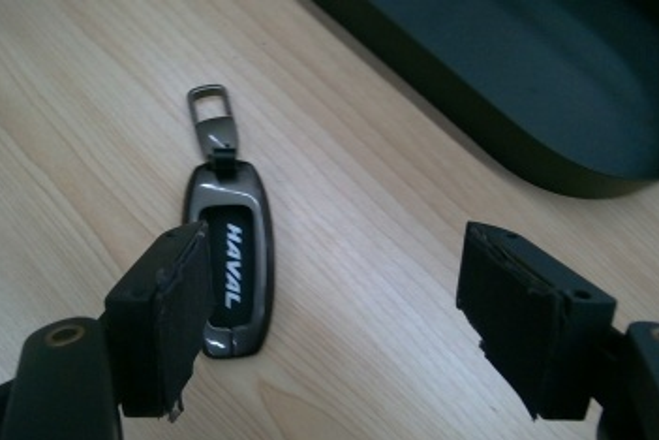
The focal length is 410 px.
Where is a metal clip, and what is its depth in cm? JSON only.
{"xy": [216, 128], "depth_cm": 20.5}
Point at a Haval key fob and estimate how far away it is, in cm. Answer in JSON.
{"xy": [224, 198], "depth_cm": 18.4}
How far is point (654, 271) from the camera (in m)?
0.211
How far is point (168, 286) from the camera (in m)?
0.073
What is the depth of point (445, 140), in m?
0.222
